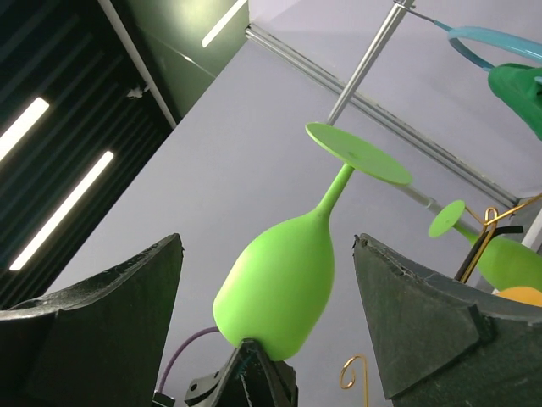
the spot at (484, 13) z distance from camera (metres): 0.55
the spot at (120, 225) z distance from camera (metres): 0.91
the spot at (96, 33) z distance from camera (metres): 2.02
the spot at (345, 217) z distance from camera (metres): 0.95
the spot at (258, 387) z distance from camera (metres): 0.25
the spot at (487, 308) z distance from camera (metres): 0.07
